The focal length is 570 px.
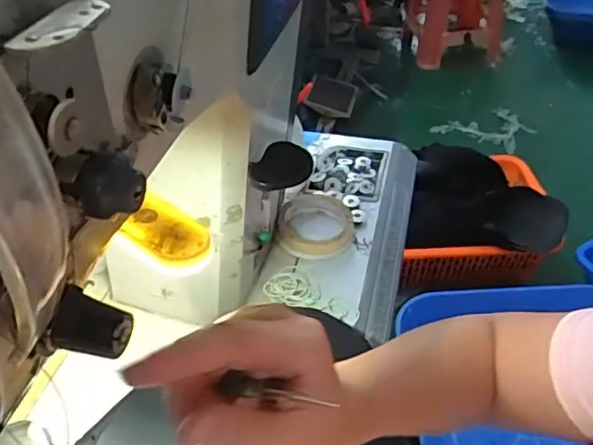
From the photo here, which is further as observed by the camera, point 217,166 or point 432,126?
point 432,126

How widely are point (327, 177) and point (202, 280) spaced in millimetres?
246

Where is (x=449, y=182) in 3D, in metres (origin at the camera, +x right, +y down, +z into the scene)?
(0.415, -0.108, 1.545)

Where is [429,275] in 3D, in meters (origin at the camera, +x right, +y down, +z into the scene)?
(0.364, 0.146, 1.559)

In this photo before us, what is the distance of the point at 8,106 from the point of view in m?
0.119

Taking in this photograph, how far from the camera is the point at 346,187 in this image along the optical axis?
0.749m

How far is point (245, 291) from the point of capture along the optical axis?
2.055 ft

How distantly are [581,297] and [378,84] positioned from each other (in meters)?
1.397

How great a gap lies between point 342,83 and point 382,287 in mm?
1879

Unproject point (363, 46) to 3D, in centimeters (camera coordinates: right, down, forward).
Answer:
(31.8, -84.3, 272.2)

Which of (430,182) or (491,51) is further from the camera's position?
(491,51)

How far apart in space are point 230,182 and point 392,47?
2569 mm

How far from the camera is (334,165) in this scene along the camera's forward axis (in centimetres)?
78.6

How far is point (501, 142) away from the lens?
210.0 cm

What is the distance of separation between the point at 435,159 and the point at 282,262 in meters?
1.058

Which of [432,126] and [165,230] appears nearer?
[165,230]

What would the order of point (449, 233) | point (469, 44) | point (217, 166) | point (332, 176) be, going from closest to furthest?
point (217, 166)
point (332, 176)
point (449, 233)
point (469, 44)

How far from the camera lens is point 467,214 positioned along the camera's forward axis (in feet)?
4.812

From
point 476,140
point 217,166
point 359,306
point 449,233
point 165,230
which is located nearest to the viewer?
point 165,230

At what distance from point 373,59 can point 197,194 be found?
7.804 ft

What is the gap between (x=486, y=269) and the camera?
61.82 inches

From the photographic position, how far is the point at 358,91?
234.8 cm

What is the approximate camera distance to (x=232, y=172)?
0.448 metres
